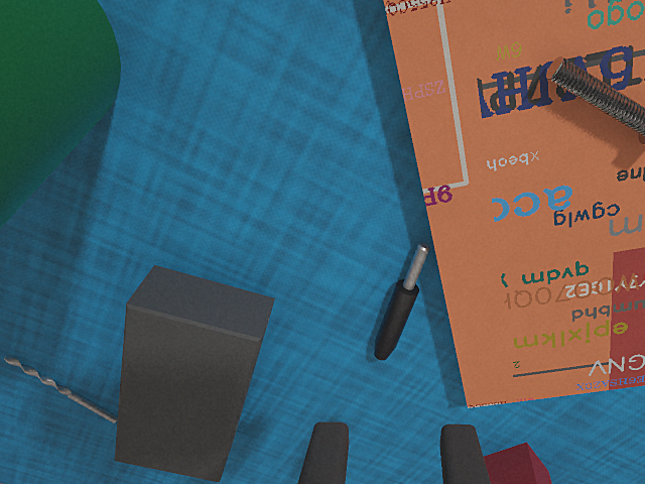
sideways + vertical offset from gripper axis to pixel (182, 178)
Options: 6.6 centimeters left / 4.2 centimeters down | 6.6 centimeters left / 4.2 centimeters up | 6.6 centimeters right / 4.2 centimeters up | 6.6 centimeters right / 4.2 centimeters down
6.6 centimeters left / 4.2 centimeters up
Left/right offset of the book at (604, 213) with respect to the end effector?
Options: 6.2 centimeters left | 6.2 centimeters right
6.2 centimeters right
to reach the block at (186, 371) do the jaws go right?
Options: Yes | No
No
